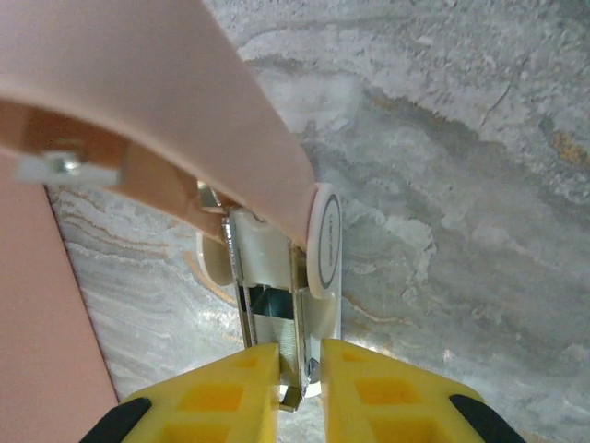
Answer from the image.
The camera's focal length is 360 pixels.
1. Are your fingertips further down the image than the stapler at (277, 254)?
Yes.
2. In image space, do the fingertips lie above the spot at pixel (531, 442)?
Yes.
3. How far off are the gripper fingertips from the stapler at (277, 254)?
Distance is 0.034 m.
